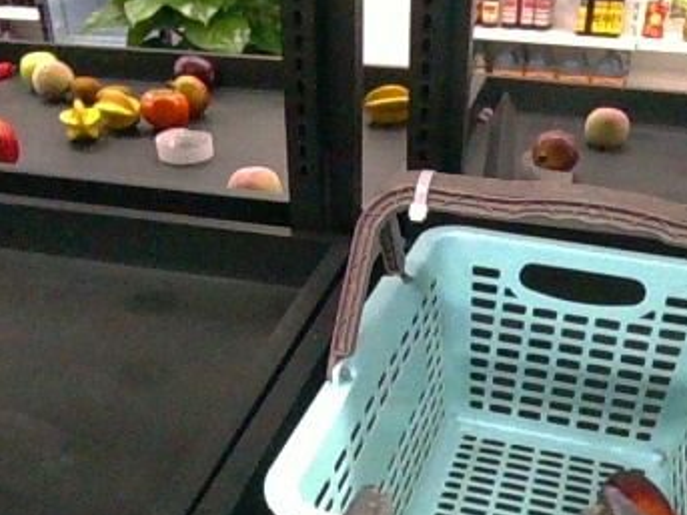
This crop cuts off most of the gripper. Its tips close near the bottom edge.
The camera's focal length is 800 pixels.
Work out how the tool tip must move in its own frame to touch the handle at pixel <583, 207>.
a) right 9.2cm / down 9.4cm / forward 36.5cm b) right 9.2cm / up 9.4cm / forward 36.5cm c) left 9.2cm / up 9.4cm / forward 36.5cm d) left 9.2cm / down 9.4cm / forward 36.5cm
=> a
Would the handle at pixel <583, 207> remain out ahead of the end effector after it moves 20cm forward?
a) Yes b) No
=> a
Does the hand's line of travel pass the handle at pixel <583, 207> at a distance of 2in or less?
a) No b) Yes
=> a
